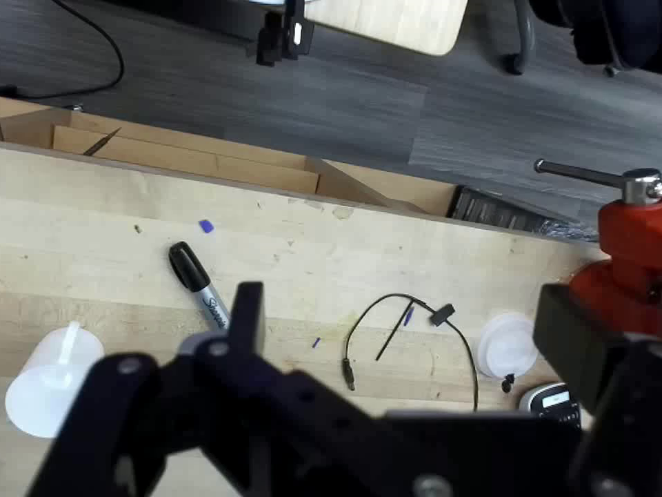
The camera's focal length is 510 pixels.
> Tell me the distance between the camera and the spot at (30, 137). [cm]
93.5
> The spot at (281, 344) vs the spot at (290, 138): is the first one farther from the camera?
nope
> Which sits closer to the camera, the spot at (506, 148) or the spot at (383, 377), in this frame?
spot at (383, 377)
> Which is farther from the spot the photo was taken from, the spot at (277, 143) or the spot at (196, 464)?
spot at (277, 143)
> Quick check: how far is the spot at (30, 137) from the spot at (281, 344) (cm)?
70.7
> Estimate the distance that separates the spot at (196, 464) and the spot at (383, 377). [cm]
24.4
